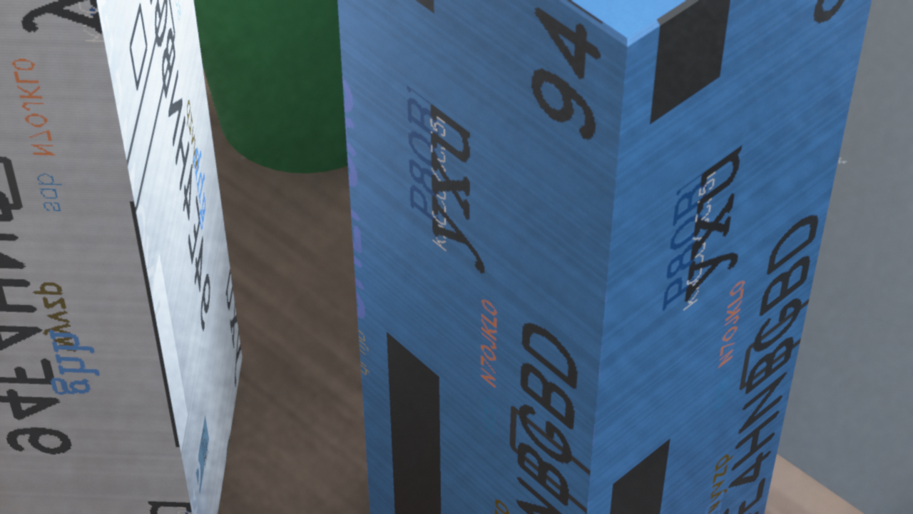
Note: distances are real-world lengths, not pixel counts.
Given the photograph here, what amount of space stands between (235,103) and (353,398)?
10.0 centimetres

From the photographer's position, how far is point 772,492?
49.1 centimetres

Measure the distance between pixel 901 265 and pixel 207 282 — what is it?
0.688 ft

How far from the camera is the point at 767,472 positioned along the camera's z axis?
44.5 centimetres

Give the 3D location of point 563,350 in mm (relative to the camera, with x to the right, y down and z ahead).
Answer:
(20, 18, 353)

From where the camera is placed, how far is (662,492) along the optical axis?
1.326 feet

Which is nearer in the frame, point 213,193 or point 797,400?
point 213,193

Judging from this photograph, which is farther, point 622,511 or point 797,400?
point 797,400

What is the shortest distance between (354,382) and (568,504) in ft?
0.461

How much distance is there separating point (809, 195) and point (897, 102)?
0.236 m

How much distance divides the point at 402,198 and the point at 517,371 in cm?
4.1

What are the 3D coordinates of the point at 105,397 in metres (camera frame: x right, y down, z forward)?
(-0.077, 0.031, 0.415)

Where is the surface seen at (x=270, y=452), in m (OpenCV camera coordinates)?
(-0.049, 0.052, 0.499)

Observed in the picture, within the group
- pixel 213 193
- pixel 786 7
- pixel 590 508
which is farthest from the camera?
pixel 213 193

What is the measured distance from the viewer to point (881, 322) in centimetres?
53.2

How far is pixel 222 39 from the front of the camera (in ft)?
1.738

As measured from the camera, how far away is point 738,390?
40.2 centimetres

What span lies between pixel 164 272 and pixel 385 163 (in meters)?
0.062

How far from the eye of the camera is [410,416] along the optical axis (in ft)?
1.388

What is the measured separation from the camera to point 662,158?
0.317 metres

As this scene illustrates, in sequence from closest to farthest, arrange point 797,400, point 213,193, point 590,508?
point 590,508
point 213,193
point 797,400

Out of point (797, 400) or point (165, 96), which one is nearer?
point (165, 96)

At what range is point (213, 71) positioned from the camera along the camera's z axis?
54.9 cm
